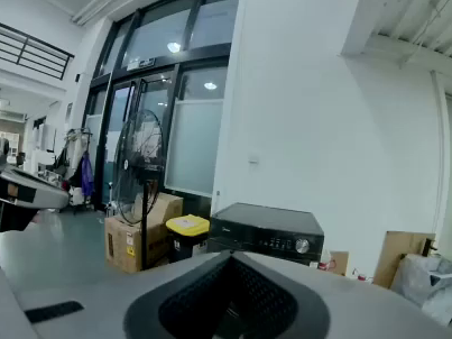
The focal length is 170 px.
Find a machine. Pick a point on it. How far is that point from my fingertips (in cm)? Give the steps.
Where the fingertips would meet: pixel (224, 250), depth ≈ 10.7 cm
Machine: pixel (269, 227), depth ≈ 79.6 cm
Ahead = object depth − fingertip depth = 79.6 − 10.7 = 68.9 cm
Right of the fingertips ≈ 17.9 cm
Down from the fingertips ≈ 22.2 cm
Distance = √(ahead² + right² + down²) = √(68.9² + 17.9² + 22.2²) = 74.6 cm
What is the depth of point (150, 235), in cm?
147.9
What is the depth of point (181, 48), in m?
2.317
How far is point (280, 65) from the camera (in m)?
1.525
